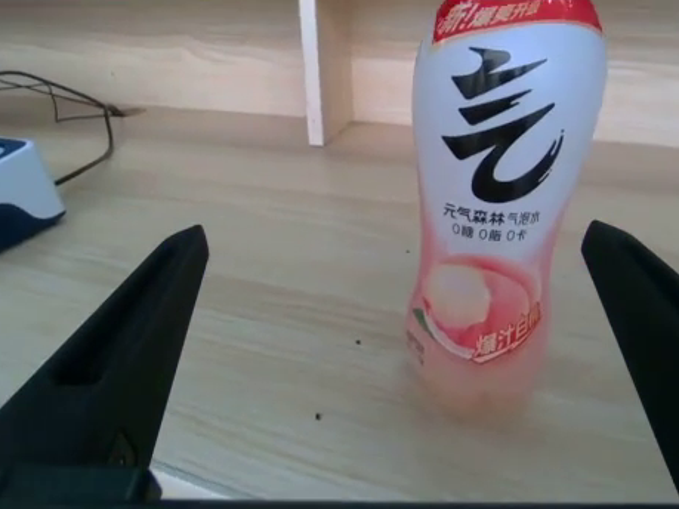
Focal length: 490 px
Q1. Can you tell how far the bottle near [506, 185] is from the camera? I need it in meters. Tell me briefly.
A1. The bottle near [506, 185] sits 0.161 m from the camera.

Q2. Find the depth of the spot at [503, 105]. I need it in meters. Tell me briefly.
A2. The depth of the spot at [503, 105] is 0.148 m.

Q3. Please tell me the depth of the spot at [515, 200] as seen from the camera. I need it in meters. Tell me briefly.
A3. From where the picture was taken, the spot at [515, 200] is about 0.163 m away.

